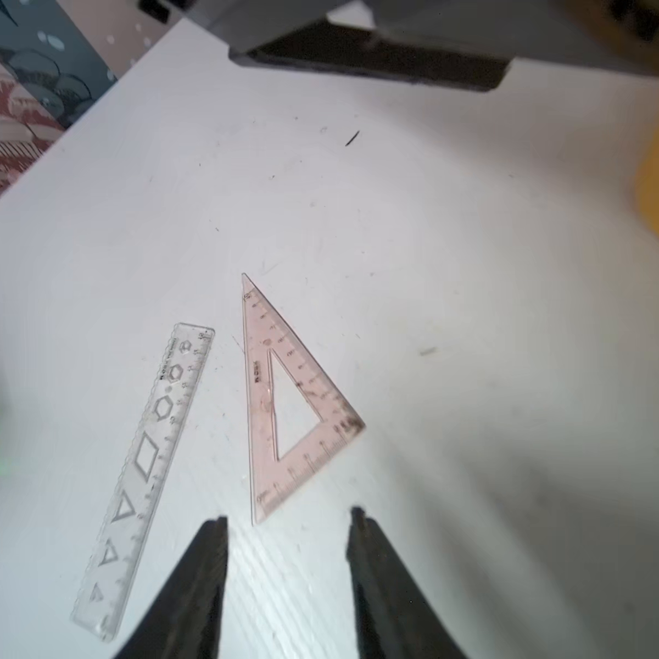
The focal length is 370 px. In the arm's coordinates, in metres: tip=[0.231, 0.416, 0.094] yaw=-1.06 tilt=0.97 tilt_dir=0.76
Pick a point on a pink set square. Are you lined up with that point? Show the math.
Pink set square: pixel (260, 400)
Where the gripper would land if lowered vertically: (346, 532)
Gap right in the picture ≈ -0.042 m
Gap up in the picture ≈ 0.058 m
Picture right, in the arm's axes = (cos(yaw), sin(yaw)) = (cos(-1.06), sin(-1.06)) = (0.489, -0.872)
Picture up, in the arm's axes = (-sin(yaw), cos(yaw)) = (0.872, 0.489)
Move = gap right × picture right + gap up × picture up = -0.042 × (0.489, -0.872) + 0.058 × (0.872, 0.489) = (0.030, 0.065) m
Goal = tip + move = (0.231, 0.416) + (0.030, 0.065) = (0.261, 0.481) m
Length of the move = √(0.030² + 0.065²) = 0.072 m
Lined up (within 0.02 m)? 0.072 ≥ 0.02, so no
